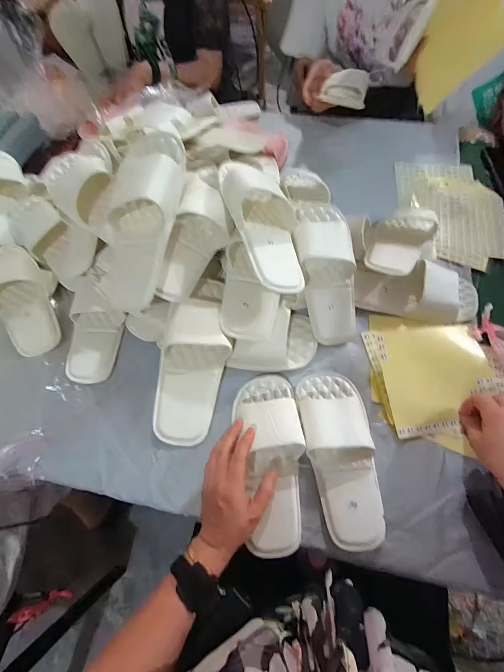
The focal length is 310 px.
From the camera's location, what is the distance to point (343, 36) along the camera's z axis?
796 mm

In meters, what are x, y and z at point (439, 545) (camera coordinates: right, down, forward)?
(0.244, 0.273, 0.406)

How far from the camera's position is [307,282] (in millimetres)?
523

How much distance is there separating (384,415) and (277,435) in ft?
0.566

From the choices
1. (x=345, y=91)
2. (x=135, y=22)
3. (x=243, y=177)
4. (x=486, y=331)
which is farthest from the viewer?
(x=135, y=22)

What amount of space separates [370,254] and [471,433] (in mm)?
319

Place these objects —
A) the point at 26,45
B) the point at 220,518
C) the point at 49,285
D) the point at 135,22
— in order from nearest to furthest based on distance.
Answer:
the point at 220,518 → the point at 49,285 → the point at 26,45 → the point at 135,22

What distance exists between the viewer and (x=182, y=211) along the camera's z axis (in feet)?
1.542

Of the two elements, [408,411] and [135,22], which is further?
[135,22]

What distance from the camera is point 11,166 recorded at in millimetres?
675

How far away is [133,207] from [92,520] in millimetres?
968

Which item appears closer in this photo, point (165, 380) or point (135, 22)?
point (165, 380)

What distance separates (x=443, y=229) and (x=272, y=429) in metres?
0.538

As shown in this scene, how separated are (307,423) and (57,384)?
41.4cm

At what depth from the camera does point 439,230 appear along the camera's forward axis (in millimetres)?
626

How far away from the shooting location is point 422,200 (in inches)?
26.23

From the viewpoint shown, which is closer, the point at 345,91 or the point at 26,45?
the point at 345,91

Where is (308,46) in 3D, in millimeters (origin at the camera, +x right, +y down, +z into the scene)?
(154, -792, 850)

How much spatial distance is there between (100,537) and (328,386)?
3.144 feet

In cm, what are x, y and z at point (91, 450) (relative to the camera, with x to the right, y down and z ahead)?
(-25.0, 17.7, 48.4)

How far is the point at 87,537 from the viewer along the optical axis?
96.1 cm

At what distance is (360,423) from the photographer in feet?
1.457

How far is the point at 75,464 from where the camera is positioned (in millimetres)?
477
